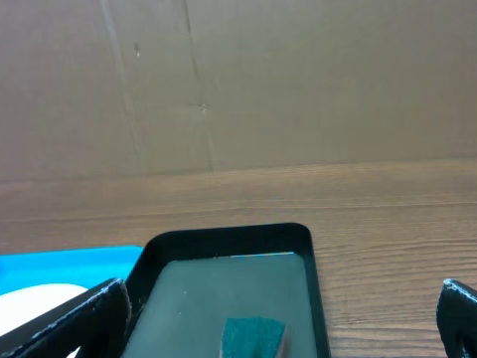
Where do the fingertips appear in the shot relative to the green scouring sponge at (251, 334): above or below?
In the shot, the fingertips are above the green scouring sponge at (251, 334).

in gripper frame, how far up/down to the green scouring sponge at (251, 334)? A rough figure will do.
The gripper should go 15 centimeters down.

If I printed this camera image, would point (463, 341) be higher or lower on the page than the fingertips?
In the camera image, point (463, 341) appears lower than the fingertips.

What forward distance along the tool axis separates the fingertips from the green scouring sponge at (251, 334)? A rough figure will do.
Around 11 centimeters to go.

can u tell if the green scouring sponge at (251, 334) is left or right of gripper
From what I can see, left.

